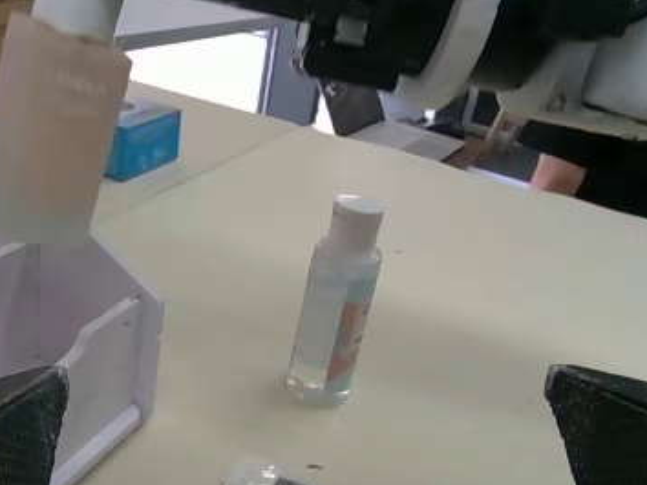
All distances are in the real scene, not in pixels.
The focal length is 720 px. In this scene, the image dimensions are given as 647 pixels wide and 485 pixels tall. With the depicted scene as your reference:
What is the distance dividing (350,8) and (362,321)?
7.04 inches

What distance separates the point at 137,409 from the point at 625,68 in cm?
22.5

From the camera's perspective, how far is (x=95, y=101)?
0.689ft

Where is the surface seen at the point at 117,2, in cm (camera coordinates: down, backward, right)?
(-6.8, -20.5, -5.9)

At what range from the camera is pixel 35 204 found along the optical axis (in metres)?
0.223

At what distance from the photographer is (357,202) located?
1.100 ft

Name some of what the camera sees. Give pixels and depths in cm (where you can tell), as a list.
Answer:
- beige bottle [48,130]: 21.1 cm
- clear bottle [335,304]

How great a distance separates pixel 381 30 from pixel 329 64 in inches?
0.70

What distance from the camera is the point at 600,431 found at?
9.0cm

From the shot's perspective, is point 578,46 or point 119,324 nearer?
point 578,46

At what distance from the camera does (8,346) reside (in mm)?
264

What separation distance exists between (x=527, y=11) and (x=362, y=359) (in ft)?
0.759

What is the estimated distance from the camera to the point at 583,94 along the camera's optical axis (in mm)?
233

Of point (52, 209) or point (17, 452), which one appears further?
point (52, 209)

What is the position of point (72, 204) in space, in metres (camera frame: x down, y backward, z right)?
(-0.013, -0.229, -0.082)

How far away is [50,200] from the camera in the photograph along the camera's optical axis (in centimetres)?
22.3

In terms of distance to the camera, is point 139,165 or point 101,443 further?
point 139,165

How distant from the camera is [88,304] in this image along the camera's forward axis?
0.959 feet
